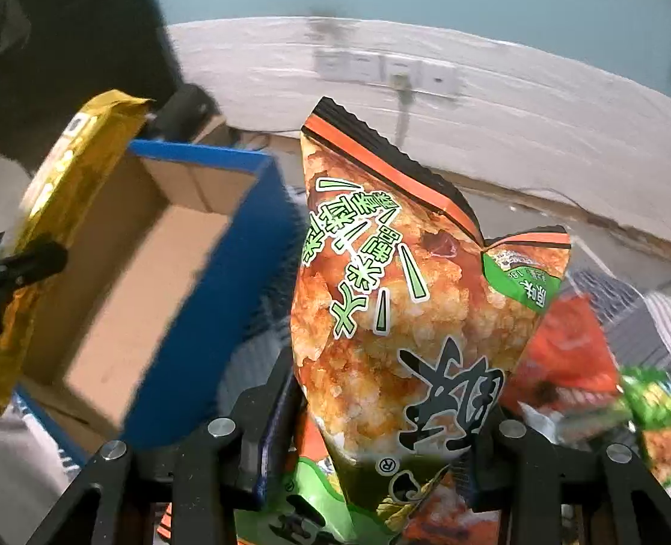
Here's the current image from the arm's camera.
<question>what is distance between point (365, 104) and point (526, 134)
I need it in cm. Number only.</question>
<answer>39.6</answer>
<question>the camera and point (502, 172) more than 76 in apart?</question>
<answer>no</answer>
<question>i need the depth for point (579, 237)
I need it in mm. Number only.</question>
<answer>788</answer>
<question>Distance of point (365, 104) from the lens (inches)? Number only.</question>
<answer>33.5</answer>
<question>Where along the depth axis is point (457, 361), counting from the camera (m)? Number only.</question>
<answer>0.070</answer>
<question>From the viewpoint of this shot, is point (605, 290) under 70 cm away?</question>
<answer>yes</answer>
